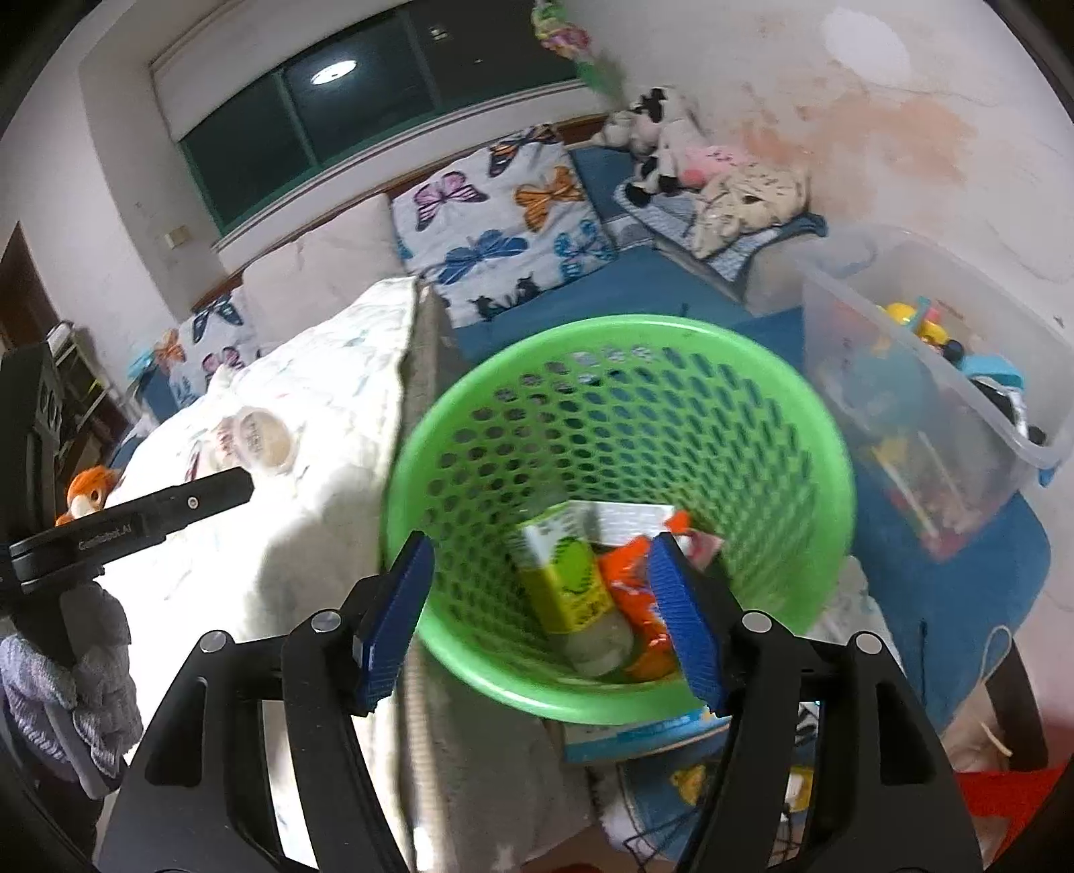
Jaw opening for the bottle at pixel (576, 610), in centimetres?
around 6.2 centimetres
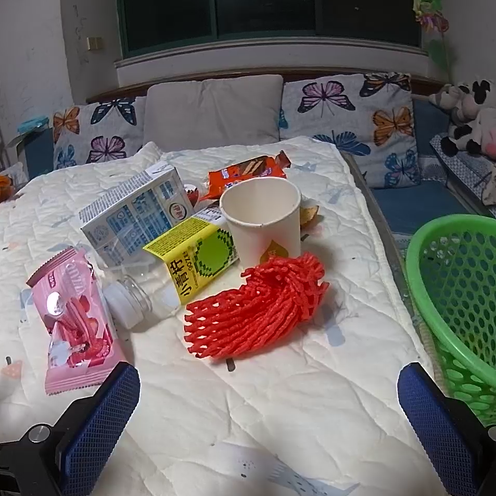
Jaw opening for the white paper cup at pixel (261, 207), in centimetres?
around 5.3 centimetres
